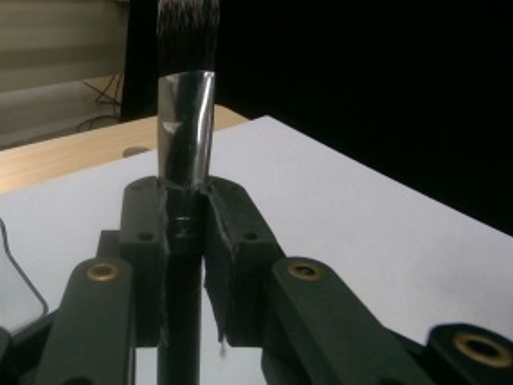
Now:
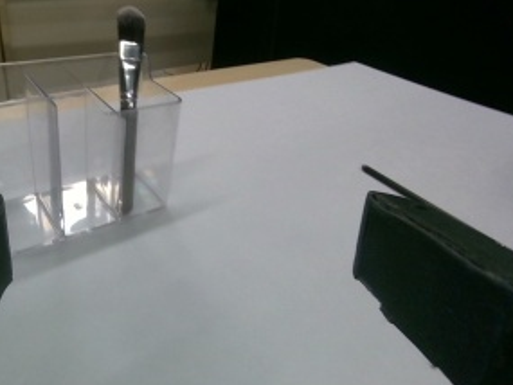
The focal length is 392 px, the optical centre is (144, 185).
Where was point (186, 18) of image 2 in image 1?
[97, 29]
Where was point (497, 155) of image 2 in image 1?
[410, 253]
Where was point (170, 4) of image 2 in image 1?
[79, 14]
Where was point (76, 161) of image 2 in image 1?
out of view
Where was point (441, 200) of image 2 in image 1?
hidden
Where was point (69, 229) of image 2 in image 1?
out of view
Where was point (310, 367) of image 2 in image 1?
out of view
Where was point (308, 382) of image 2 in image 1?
out of view
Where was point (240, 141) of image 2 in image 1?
hidden
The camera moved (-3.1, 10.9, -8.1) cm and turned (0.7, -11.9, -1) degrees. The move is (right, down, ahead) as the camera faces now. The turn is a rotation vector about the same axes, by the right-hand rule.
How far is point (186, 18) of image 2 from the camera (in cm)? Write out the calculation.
In image 1: (97, 29)
Lens distortion: small
Without the rotation = (97, 29) rotated by (-0.7, 11.9, 1) degrees = (181, 35)
Disparity in y = 35 − 18 = 17 px
Pixels from centre = 35 − 185 = -150 px
Depth = (focal length × move down − pixels from centre × move ahead) ÷ disparity = (392 × 10.9 − (-150) × (-8.1)) ÷ 17 = (4272.8 − 1215) ÷ 17 = 3057.8 ÷ 17 = 179.9 cm
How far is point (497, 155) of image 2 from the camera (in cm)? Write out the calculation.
In image 1: (410, 253)
Lens distortion: small
Without the rotation = (410, 253) rotated by (-0.7, 11.9, 1) degrees = (550, 278)
Disparity in y = 278 − 155 = 123 px
Pixels from centre = 278 − 185 = 93 px
Depth = (focal length × move down − pixels from centre × move ahead) ÷ disparity = (392 × 10.9 − 93 × (-8.1)) ÷ 123 = (4272.8 − (-753.3)) ÷ 123 = 5026.1 ÷ 123 = 40.9 cm
